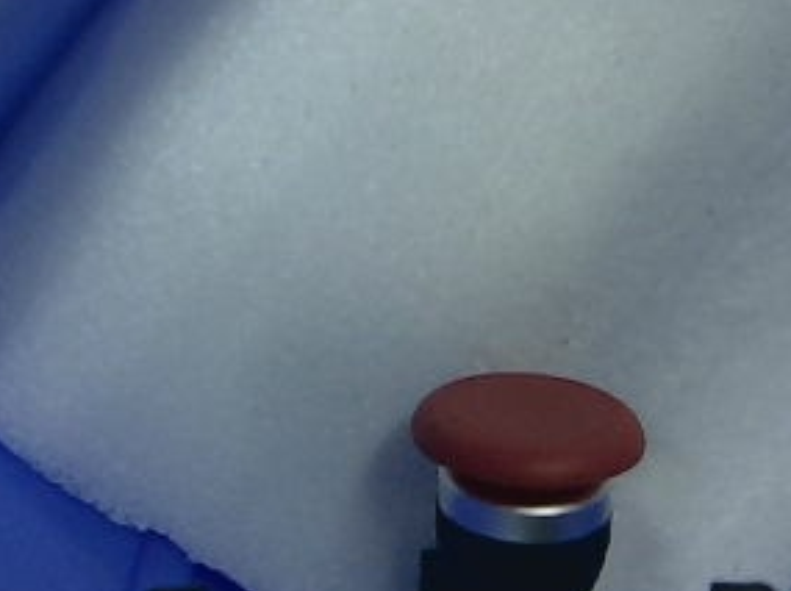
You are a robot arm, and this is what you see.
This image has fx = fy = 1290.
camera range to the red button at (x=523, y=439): 21 centimeters
